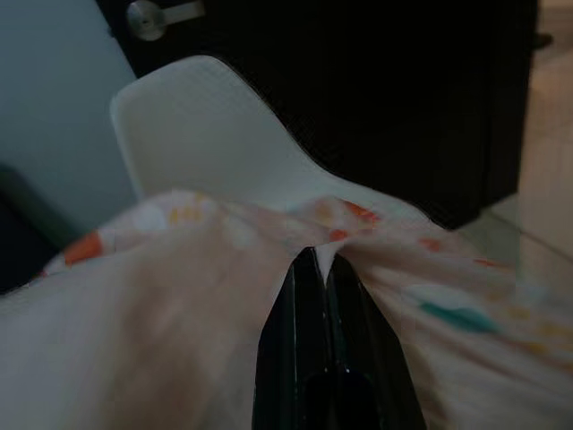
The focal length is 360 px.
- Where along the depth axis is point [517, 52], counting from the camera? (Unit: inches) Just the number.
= 36.3
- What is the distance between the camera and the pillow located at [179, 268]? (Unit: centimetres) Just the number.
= 12.2
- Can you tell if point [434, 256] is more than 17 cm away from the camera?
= No.
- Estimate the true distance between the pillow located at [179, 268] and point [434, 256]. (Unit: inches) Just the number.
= 3.4
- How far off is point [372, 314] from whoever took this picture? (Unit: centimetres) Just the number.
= 8.1
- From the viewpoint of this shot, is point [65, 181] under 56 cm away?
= No.
